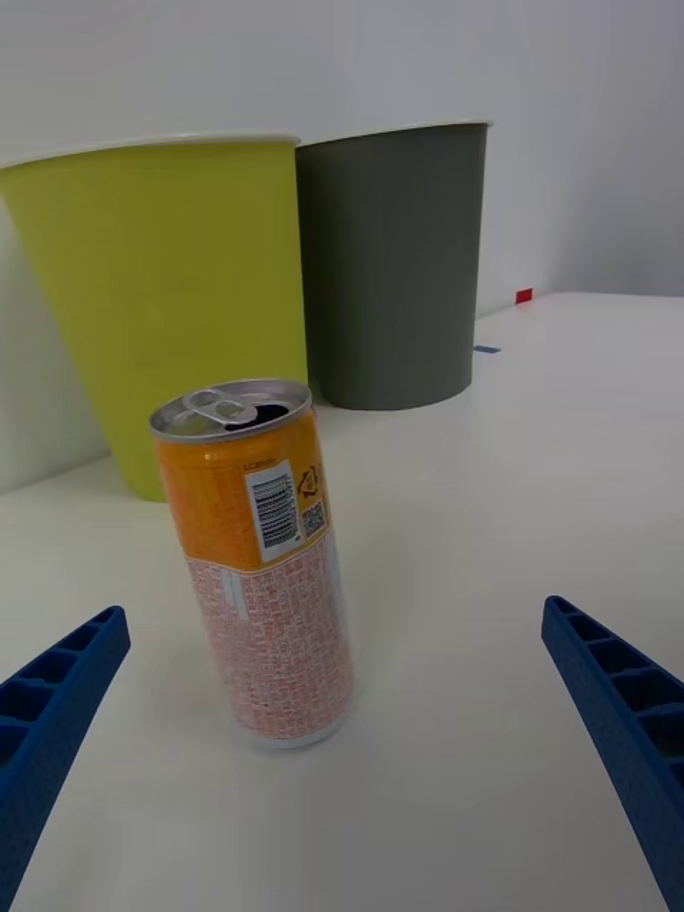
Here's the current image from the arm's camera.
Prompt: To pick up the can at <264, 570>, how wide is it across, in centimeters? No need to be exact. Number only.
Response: 5

